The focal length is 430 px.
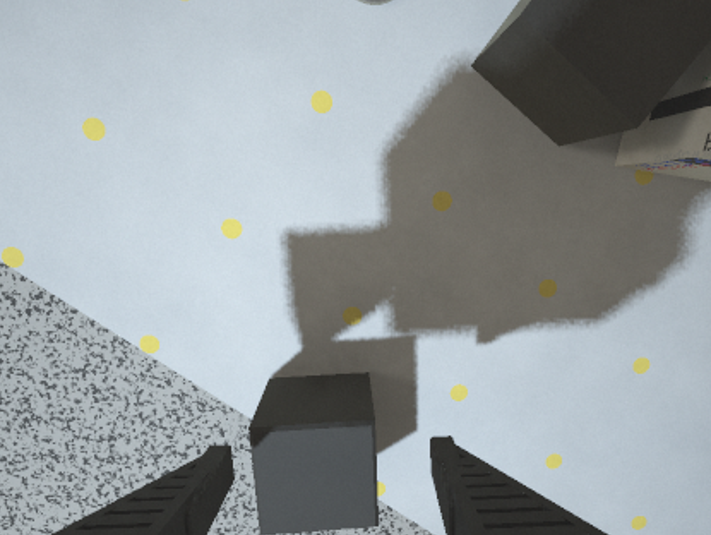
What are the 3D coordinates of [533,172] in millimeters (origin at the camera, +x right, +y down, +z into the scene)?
(59, -31, 139)

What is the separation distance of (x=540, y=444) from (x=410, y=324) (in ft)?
0.231

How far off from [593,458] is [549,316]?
62 millimetres

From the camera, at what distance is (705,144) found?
10.3 centimetres

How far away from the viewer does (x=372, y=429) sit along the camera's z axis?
0.378 feet

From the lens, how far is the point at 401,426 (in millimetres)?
152

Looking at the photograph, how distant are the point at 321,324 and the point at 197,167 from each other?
0.208 ft

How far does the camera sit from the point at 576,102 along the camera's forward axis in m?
0.109

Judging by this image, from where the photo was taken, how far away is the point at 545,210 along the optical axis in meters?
0.141

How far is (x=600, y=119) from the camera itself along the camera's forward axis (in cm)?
10.8

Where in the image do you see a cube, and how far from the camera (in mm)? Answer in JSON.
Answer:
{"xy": [316, 455], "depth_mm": 116}

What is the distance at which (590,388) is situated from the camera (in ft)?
0.498

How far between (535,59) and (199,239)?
109 millimetres

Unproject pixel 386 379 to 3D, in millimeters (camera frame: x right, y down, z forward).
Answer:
(11, 41, 149)

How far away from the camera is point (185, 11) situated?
130 mm
